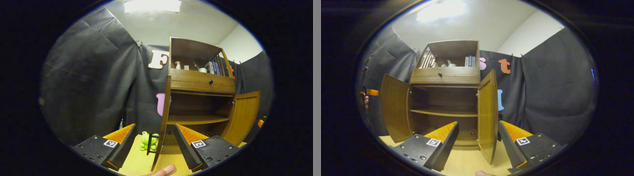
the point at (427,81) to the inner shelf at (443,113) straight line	292 mm
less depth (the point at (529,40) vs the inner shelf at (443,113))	the inner shelf at (443,113)
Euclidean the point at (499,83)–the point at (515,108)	462 mm
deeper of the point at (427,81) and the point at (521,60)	the point at (521,60)
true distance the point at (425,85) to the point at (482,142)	586 mm
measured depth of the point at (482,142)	385 mm
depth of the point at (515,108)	988 mm
